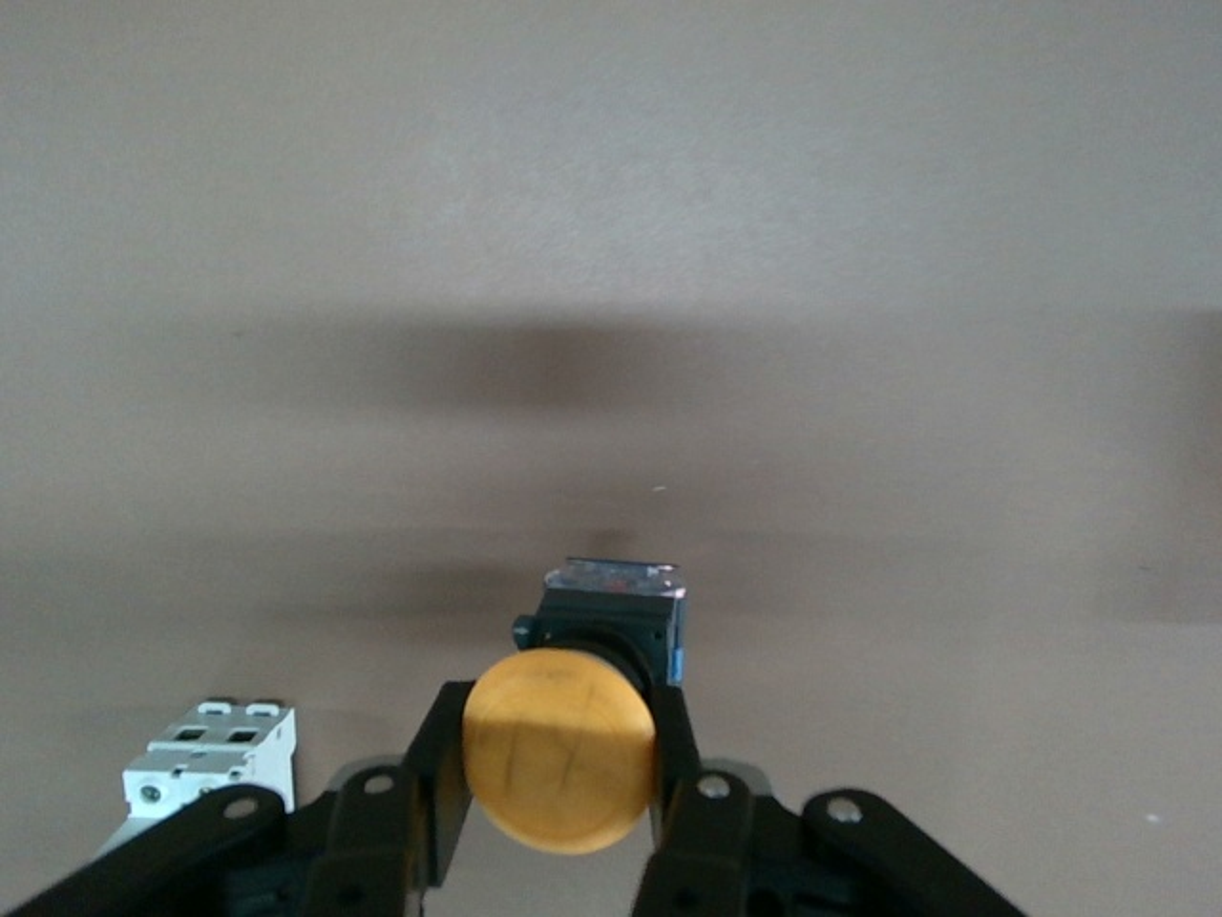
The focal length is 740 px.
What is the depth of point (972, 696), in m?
0.272
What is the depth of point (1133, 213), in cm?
23.6
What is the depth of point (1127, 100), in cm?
22.9
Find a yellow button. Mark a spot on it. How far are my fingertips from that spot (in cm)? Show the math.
Where the fingertips would meet: at (567, 730), depth ≈ 16.4 cm
Yellow button: at (558, 730), depth ≈ 13.2 cm
Forward = object depth − fingertip depth = 13.2 − 16.4 = -3.2 cm
Right of the fingertips ≈ 0.1 cm
Down from the fingertips ≈ -1.2 cm
Straight-line distance = √(forward² + right² + down²) = √((-3.2)² + 0.1² + (-1.2)²) = 3.4 cm
